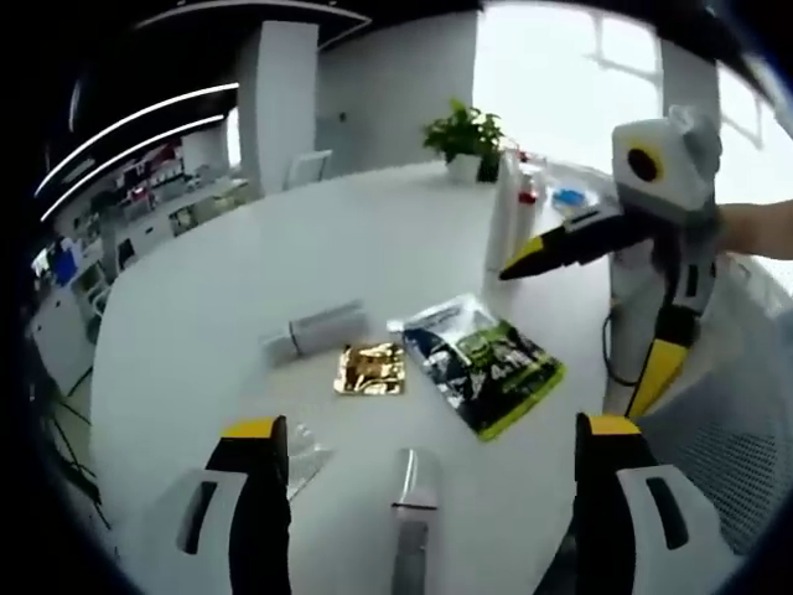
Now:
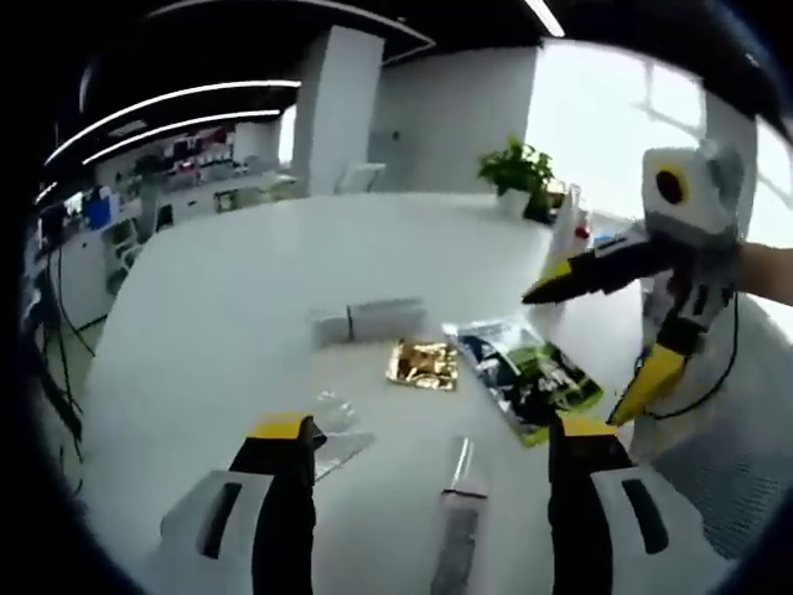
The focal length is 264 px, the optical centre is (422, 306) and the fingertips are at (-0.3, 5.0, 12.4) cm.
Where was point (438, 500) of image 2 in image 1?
[391, 513]
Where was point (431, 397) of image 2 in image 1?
[380, 403]
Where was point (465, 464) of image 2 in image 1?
[412, 476]
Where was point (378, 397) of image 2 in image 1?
[329, 412]
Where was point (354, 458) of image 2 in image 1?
[317, 475]
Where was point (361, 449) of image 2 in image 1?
[320, 467]
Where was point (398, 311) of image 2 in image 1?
[340, 319]
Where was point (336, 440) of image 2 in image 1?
[296, 462]
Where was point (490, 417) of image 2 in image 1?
[442, 416]
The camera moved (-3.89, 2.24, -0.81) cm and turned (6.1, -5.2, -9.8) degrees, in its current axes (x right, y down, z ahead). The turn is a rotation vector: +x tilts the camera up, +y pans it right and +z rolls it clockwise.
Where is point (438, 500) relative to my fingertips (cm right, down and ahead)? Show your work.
Same point in image 1: (391, 513)
Lens distortion: too large to triangulate
Depth ≈ 13.1 cm
Right of the camera ≈ 1.0 cm
Down from the camera ≈ 12.1 cm
From the fingertips = (right, down, depth) − fingertips = (1.0, 12.1, 13.1) − (-0.3, 5.0, 12.4) = (1.3, 7.1, 0.7) cm
Would closing now pinch that exact spot? no
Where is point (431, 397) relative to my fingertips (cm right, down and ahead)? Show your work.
Same point in image 1: (380, 403)
Lens distortion: too large to triangulate
Depth ≈ 20.8 cm
Right of the camera ≈ 0.7 cm
Down from the camera ≈ 7.5 cm
From the fingertips = (right, down, depth) − fingertips = (0.7, 7.5, 20.8) − (-0.3, 5.0, 12.4) = (1.0, 2.5, 8.4) cm
Would closing now pinch that exact spot? no
